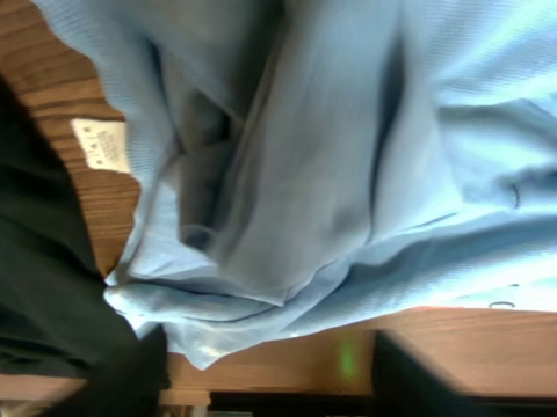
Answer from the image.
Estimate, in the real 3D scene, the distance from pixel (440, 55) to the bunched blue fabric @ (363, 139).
30 mm
